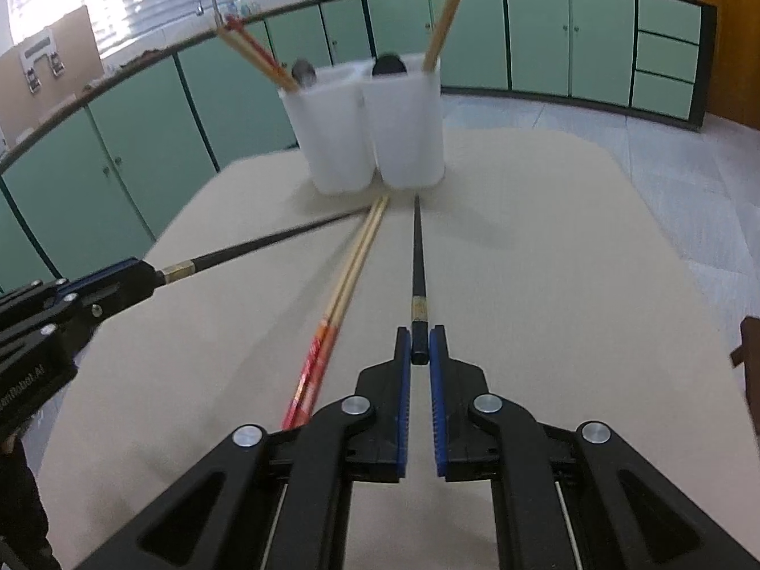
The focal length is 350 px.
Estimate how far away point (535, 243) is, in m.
0.27
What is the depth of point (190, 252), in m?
0.33
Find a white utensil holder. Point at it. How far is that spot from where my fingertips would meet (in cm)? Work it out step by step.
Where the fingertips would meet: pixel (421, 342), depth ≈ 12.9 cm
White utensil holder: pixel (401, 104), depth ≈ 28.3 cm
Forward = object depth - fingertip depth = 28.3 - 12.9 = 15.4 cm
Right of the fingertips ≈ -1.6 cm
Down from the fingertips ≈ -15.8 cm
Straight-line distance = √(forward² + right² + down²) = √(15.4² + (-1.6)² + (-15.8)²) = 22.1 cm
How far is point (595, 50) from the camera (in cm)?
149.6
